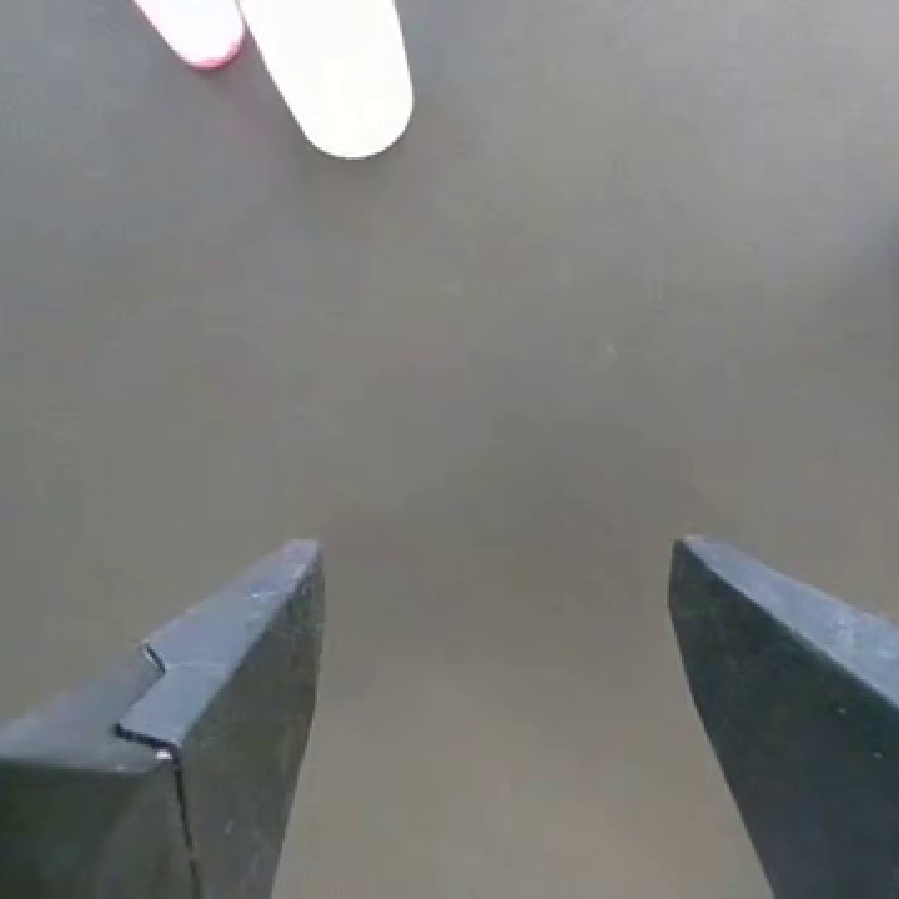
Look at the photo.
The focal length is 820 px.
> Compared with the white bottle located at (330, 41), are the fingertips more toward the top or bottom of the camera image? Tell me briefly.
The fingertips are closer to the bottom edge than the white bottle located at (330, 41).
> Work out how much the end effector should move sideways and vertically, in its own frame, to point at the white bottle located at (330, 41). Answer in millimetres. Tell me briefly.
It's 35mm left and 77mm up in the gripper's frame.
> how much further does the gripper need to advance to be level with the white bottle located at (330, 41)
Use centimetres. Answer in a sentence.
Along the gripper's pointing direction, the white bottle located at (330, 41) lies ahead of the fingertips by 10.2cm.
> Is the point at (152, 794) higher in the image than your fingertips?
No.
